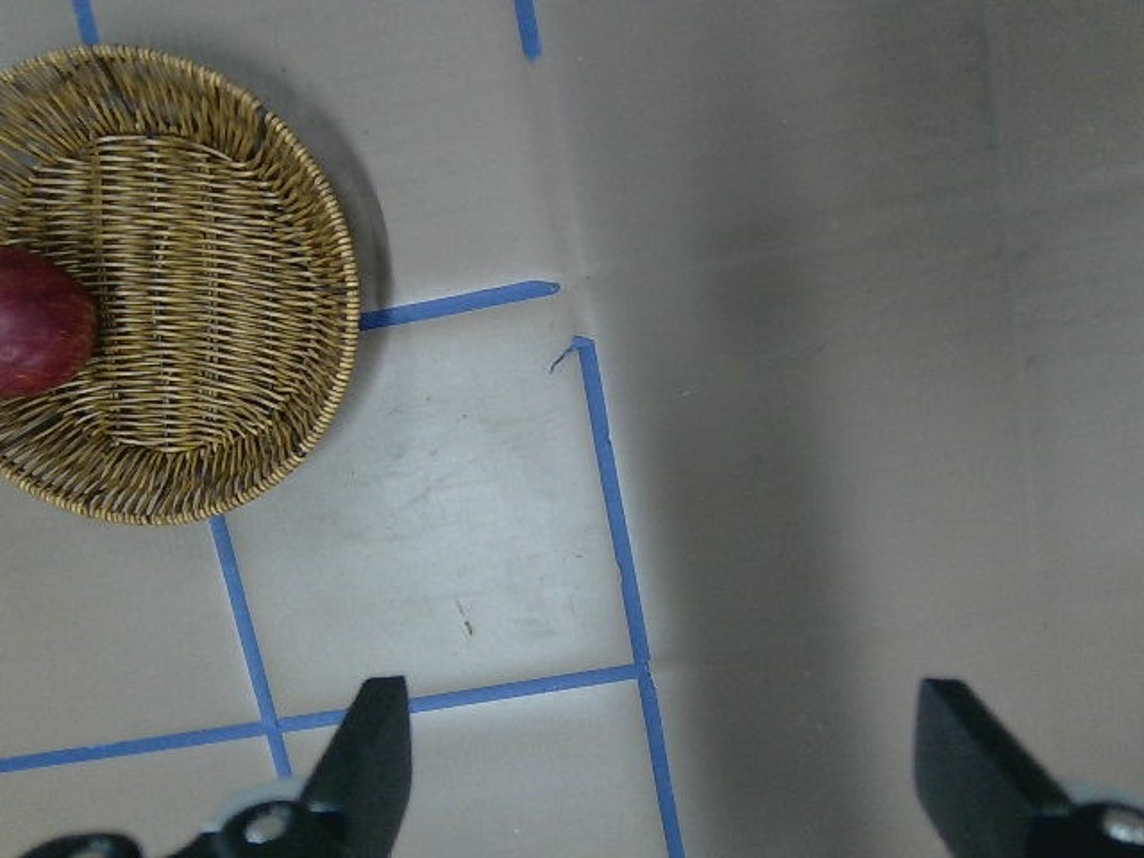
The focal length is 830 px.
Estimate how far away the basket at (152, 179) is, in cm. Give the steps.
Real span ≈ 24.5 cm
Opposite edges: (179, 59), (179, 522)
Span in the image = 522 - 59 = 463 px
Distance = focal length * real span / span in the image = 830 * 24.5 / 463 = 43.9 cm
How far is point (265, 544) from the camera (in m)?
0.490
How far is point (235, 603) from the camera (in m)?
0.497
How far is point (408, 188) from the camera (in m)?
0.454
